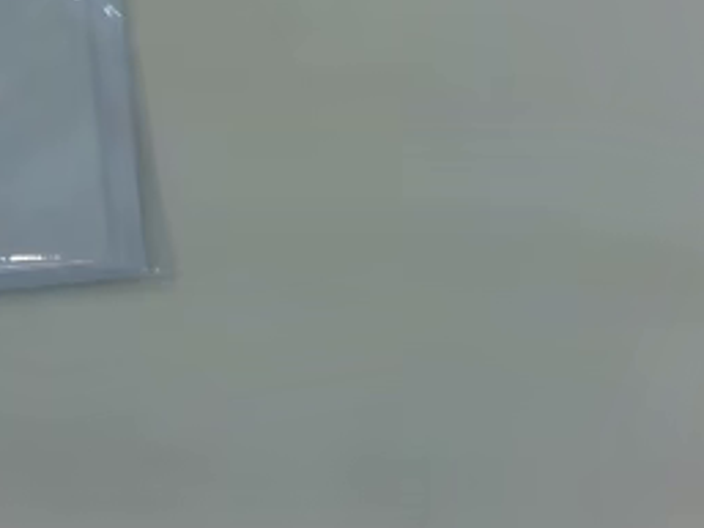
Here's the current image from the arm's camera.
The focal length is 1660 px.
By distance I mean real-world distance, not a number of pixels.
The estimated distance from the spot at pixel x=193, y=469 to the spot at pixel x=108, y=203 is 3.9in.
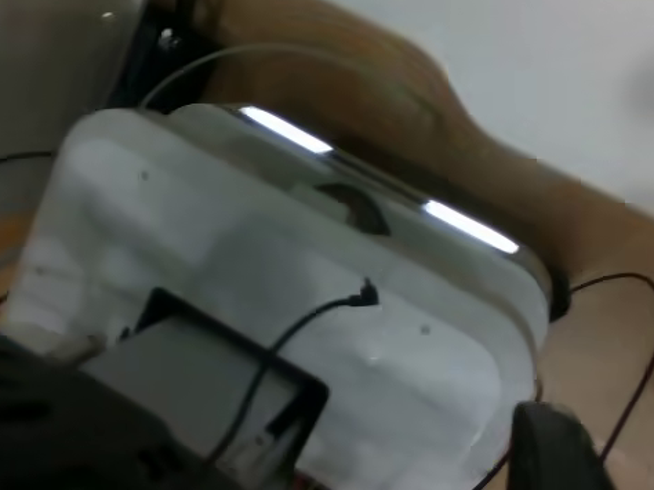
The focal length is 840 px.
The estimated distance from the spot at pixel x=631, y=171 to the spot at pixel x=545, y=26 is 3.1in.
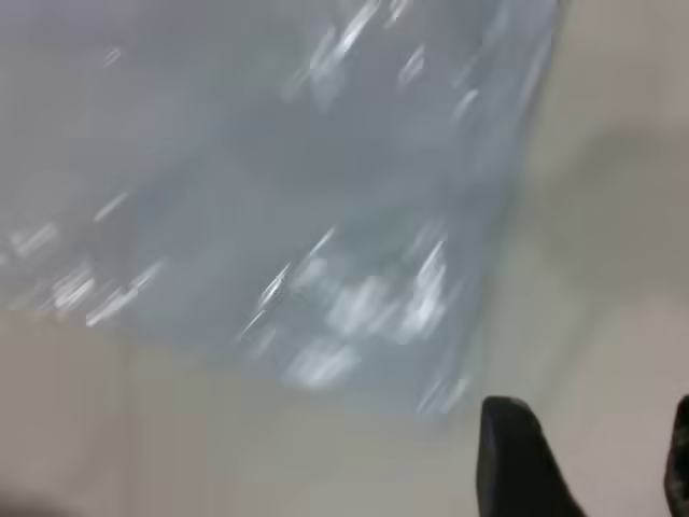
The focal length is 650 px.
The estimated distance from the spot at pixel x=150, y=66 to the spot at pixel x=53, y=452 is 8.2in.
